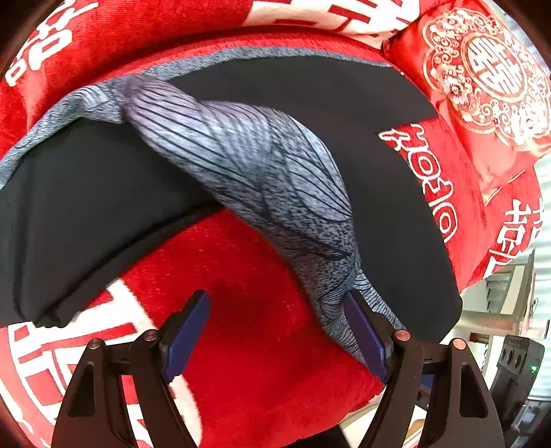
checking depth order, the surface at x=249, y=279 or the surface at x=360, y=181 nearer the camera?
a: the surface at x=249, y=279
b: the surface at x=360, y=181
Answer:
a
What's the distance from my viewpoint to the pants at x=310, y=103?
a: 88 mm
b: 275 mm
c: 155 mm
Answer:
c
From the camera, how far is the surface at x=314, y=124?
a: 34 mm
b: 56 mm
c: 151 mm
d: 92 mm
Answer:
c
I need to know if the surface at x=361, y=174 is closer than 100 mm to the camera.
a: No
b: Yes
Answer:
a
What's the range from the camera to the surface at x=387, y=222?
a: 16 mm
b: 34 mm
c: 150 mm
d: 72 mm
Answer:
c
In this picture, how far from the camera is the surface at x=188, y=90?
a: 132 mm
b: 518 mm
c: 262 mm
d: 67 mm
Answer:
a
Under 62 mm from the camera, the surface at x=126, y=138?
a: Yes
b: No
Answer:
b
